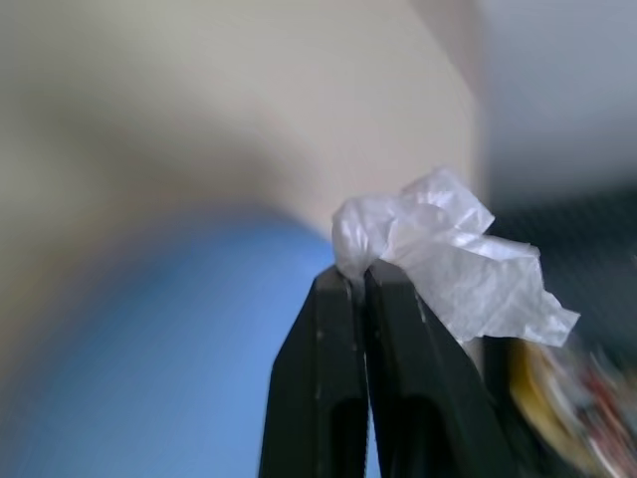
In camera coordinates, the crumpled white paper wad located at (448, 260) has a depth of four inches.
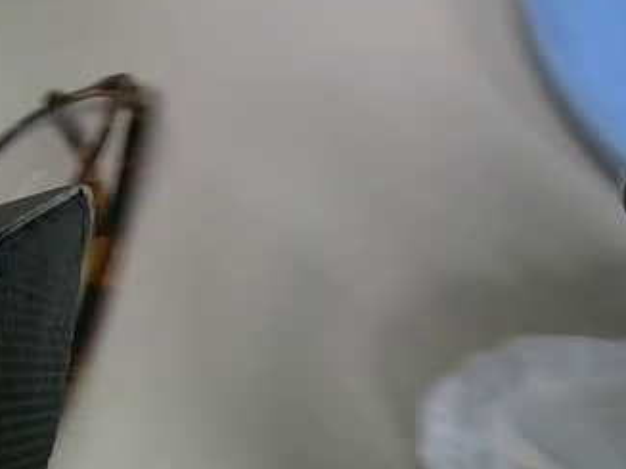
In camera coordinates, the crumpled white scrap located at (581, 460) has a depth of seven inches.
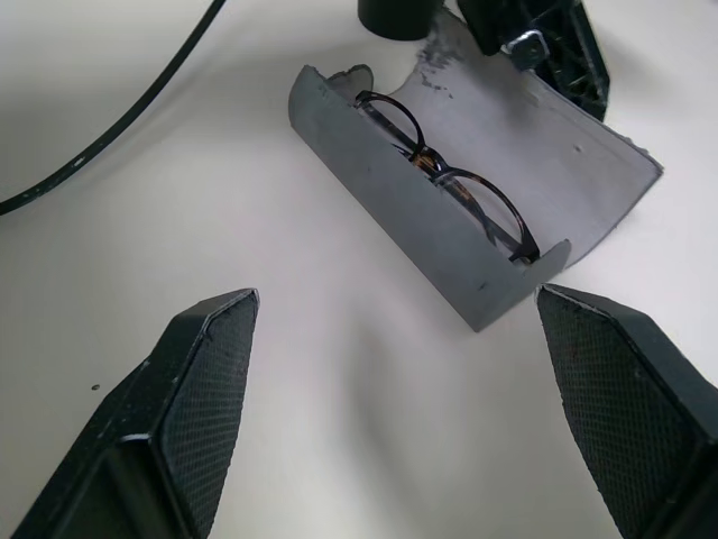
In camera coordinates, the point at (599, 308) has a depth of three inches.
